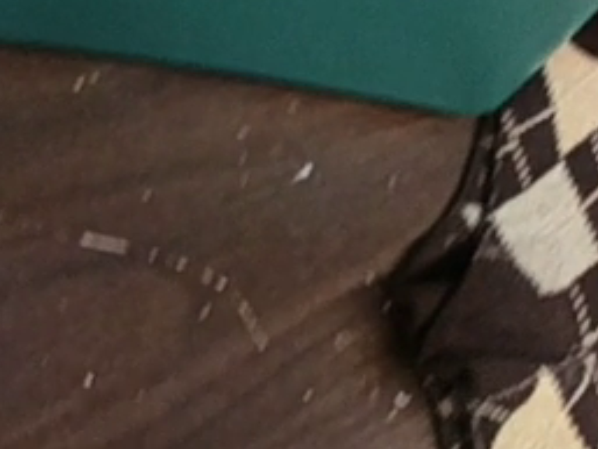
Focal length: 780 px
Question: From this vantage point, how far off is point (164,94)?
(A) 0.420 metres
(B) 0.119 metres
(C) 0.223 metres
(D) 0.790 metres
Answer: C

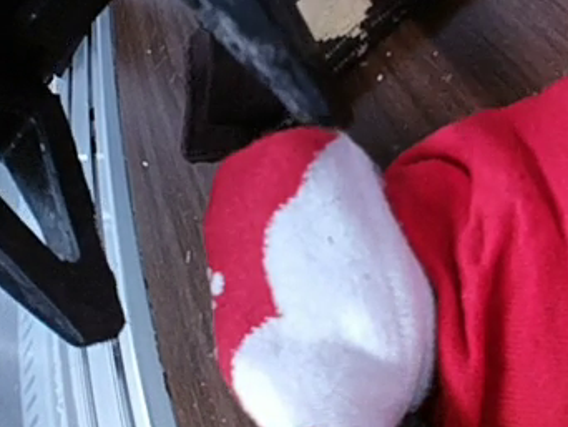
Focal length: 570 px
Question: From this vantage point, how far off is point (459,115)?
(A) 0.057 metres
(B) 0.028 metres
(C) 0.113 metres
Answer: C

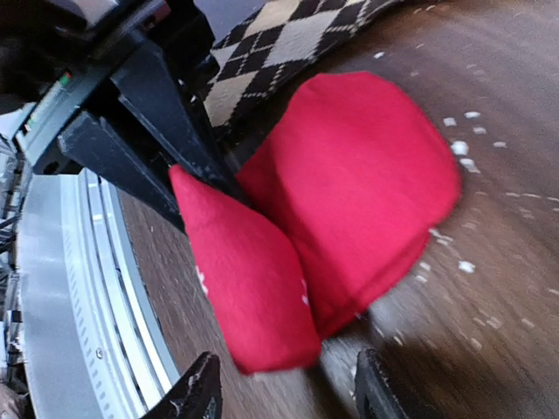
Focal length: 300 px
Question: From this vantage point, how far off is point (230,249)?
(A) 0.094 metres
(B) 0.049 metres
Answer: A

